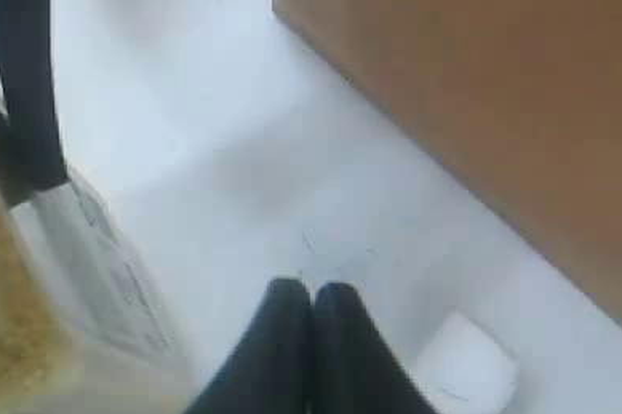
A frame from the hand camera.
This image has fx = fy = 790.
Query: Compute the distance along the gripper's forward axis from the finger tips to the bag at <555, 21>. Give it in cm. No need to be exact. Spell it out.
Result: four centimetres
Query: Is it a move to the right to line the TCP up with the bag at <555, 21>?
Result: yes
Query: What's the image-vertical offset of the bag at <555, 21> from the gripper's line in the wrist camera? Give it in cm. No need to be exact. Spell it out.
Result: up four centimetres
